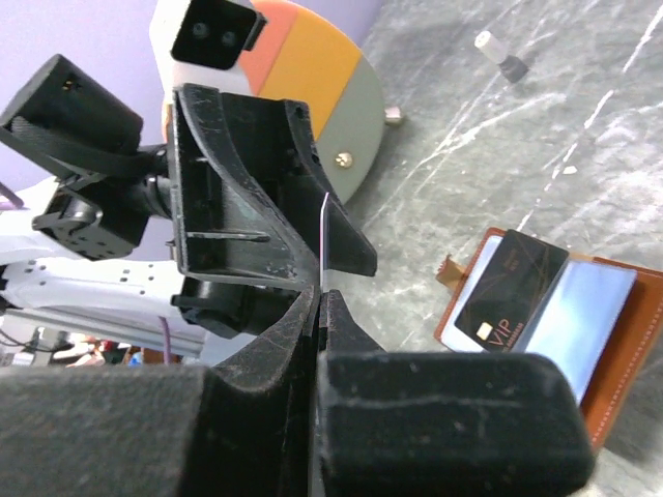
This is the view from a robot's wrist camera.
The length of the dark VIP credit card at x=525, y=264 is about 8.4 cm.
Seen from the camera, of the dark VIP credit card at x=525, y=264 and the card holder at x=634, y=335 the further one is the dark VIP credit card.
